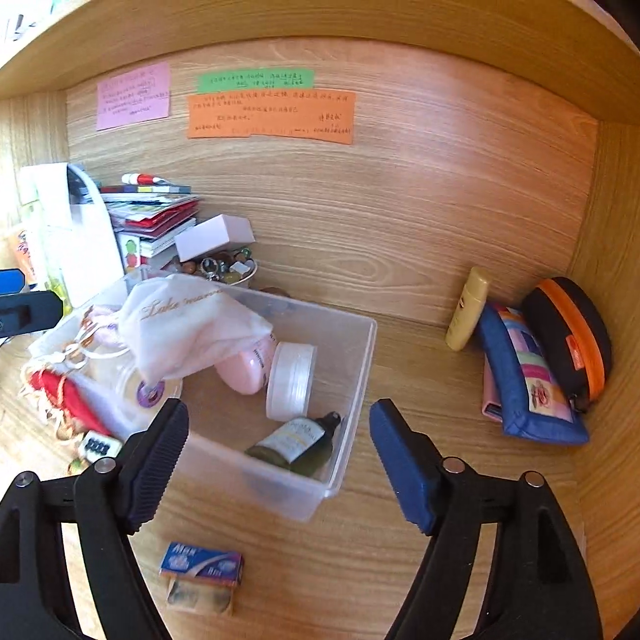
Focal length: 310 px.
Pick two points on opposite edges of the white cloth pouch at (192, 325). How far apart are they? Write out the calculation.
Real size ~ 7.2 cm
Edge pixels: (174, 273), (207, 367)
Size in pixels = sqrt((207 - 174)**2 + (367 - 273)**2) = 100 px
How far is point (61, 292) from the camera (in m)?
0.35
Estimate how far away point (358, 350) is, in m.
0.27
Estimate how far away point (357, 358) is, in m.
0.27
